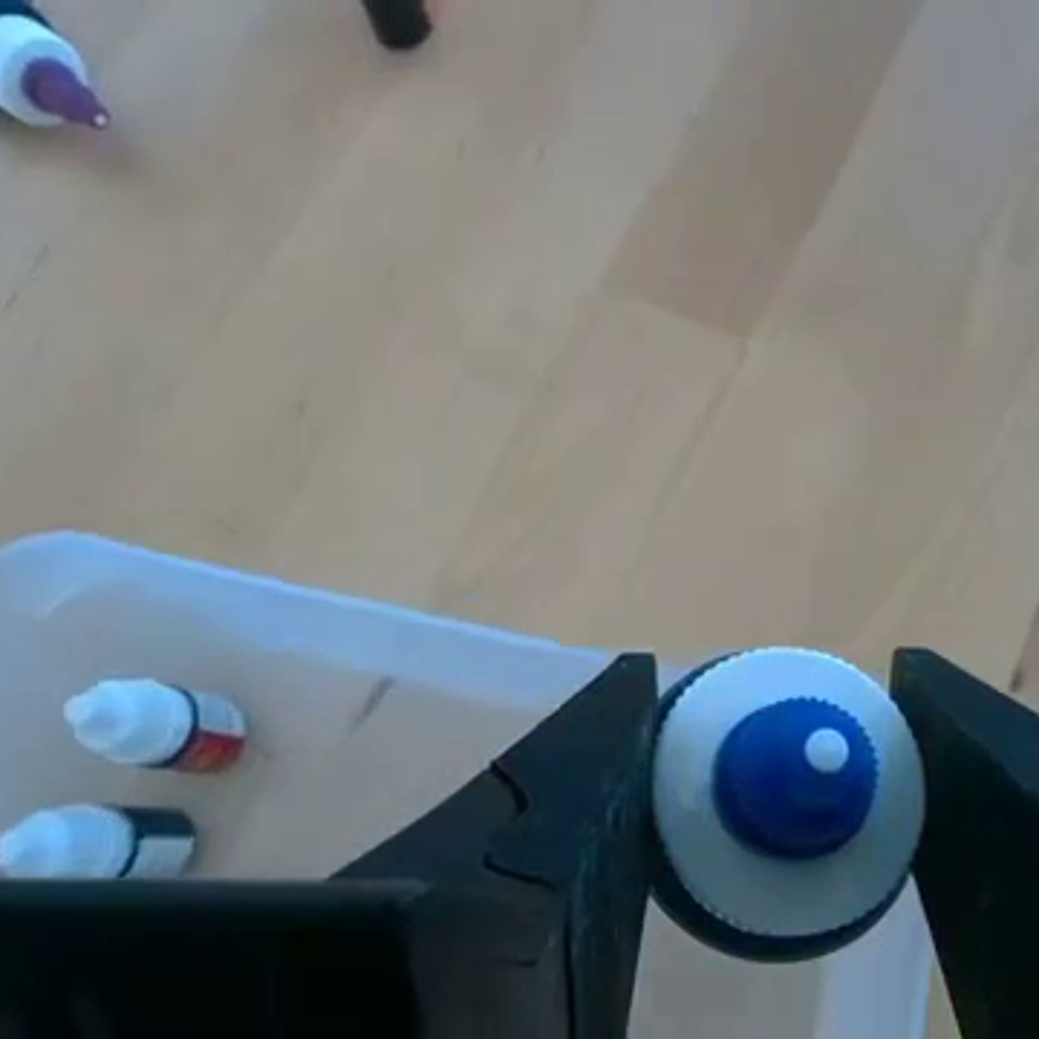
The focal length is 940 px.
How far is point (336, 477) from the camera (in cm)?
25.0
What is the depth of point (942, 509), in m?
0.238
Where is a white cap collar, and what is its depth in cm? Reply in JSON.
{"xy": [682, 864], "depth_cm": 8.6}
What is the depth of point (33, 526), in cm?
25.1
